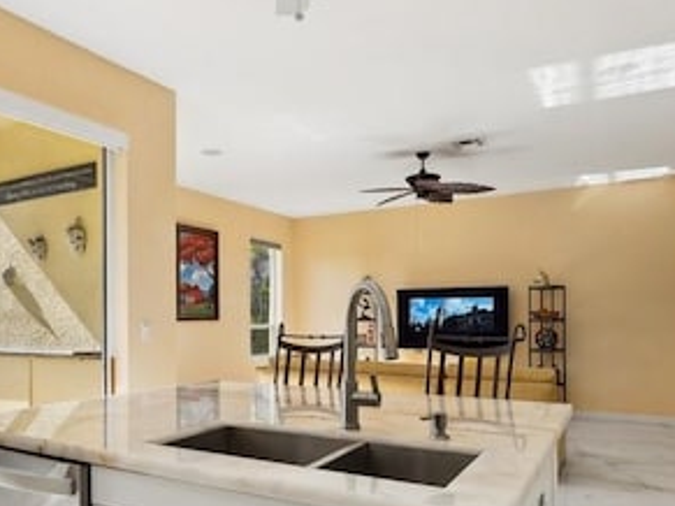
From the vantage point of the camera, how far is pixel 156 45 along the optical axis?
3.41 meters

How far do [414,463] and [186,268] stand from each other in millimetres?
5917

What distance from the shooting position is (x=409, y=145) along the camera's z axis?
5.61 meters

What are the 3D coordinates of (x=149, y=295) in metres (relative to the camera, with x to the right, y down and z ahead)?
(-1.18, 0.27, 3.75)

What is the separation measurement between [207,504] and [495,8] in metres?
2.78

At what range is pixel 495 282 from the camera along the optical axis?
26.3ft

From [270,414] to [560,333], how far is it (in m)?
6.28

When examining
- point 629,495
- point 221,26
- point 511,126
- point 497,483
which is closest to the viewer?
point 497,483

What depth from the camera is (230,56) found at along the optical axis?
3.62 meters

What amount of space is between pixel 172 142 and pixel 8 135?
105cm

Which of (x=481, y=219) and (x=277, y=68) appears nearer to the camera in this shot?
(x=277, y=68)

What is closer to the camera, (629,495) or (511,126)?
(629,495)

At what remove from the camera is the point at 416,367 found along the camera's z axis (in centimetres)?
539

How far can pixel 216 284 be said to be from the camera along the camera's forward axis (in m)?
7.60

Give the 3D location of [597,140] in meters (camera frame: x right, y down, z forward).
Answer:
(2.05, -0.88, 5.70)

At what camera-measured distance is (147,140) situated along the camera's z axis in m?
3.85

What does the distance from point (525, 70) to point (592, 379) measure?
456 cm

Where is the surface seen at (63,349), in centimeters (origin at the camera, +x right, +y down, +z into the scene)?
(-175, 61, 373)

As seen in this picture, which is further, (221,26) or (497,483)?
(221,26)

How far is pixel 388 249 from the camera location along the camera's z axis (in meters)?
8.66

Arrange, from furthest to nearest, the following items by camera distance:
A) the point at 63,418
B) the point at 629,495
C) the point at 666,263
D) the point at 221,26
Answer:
the point at 666,263, the point at 629,495, the point at 221,26, the point at 63,418

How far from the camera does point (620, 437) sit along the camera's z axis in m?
6.37

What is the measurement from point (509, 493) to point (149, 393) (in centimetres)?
160
